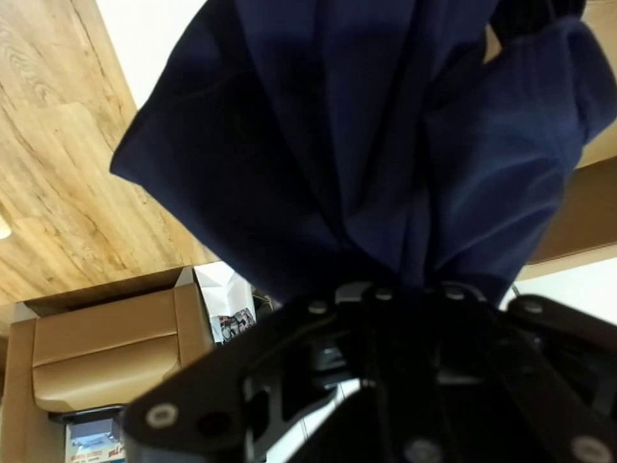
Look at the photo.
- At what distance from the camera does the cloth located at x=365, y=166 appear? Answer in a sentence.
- The cloth located at x=365, y=166 is at a depth of 134mm.
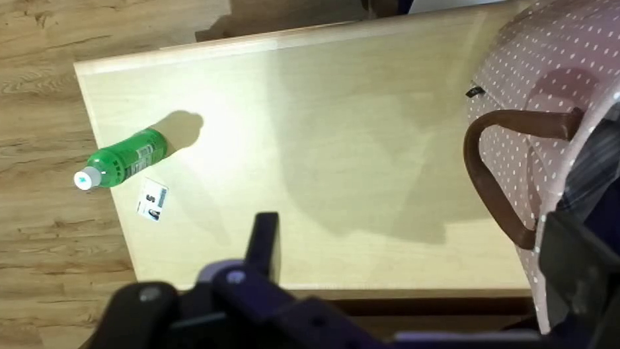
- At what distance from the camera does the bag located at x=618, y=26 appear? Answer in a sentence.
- The bag located at x=618, y=26 is at a depth of 377mm.
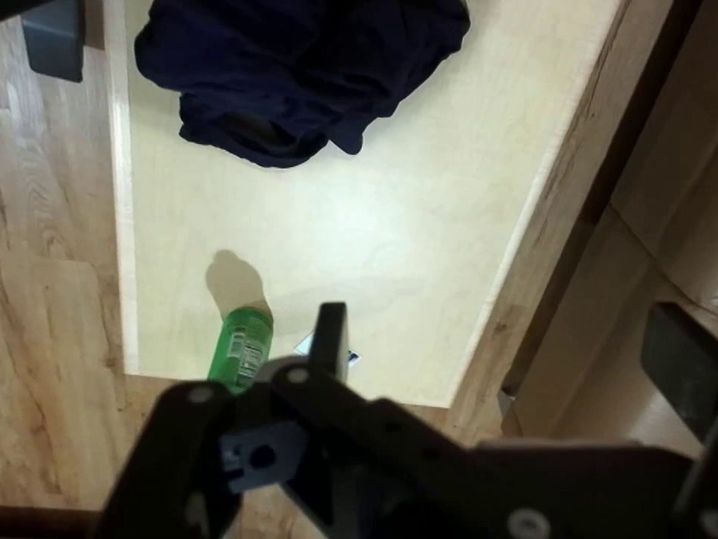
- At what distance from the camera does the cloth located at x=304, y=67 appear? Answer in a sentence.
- The cloth located at x=304, y=67 is at a depth of 447mm.
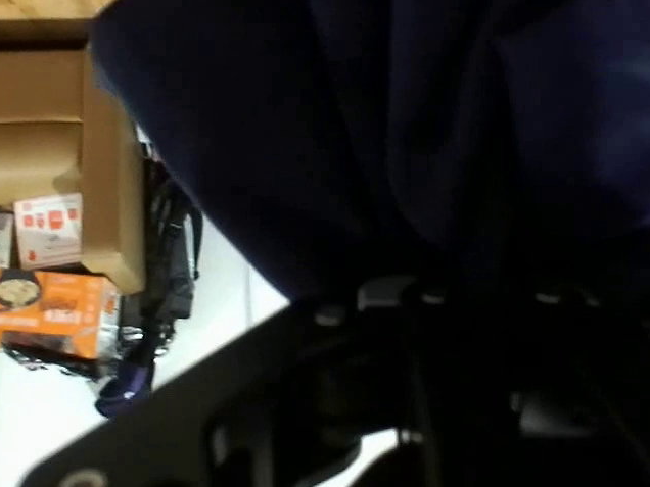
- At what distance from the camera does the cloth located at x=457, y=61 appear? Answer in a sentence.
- The cloth located at x=457, y=61 is at a depth of 126mm.
